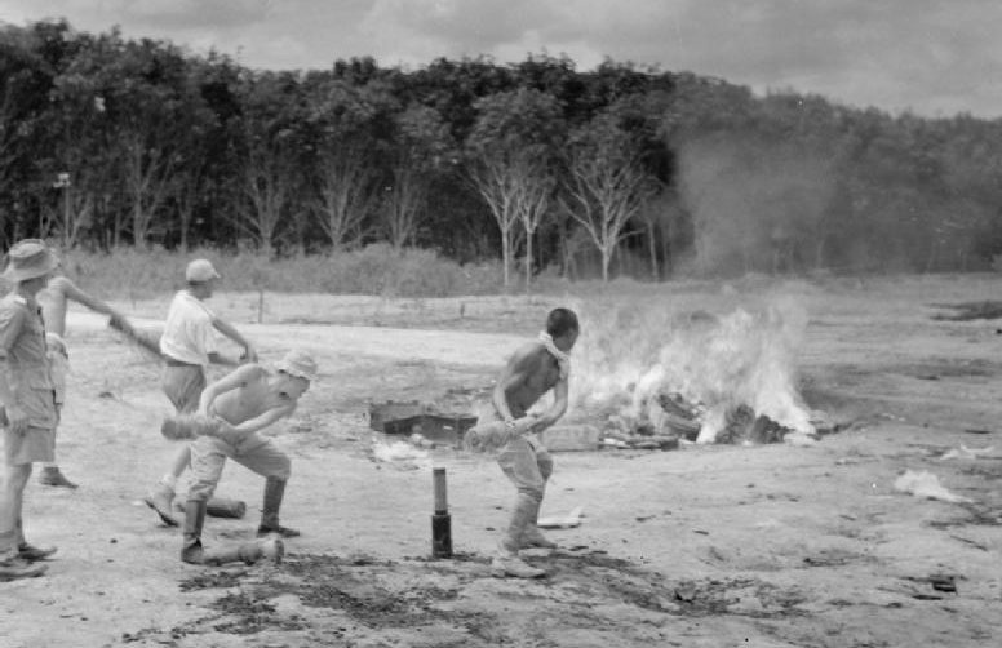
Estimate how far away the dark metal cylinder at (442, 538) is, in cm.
769.5
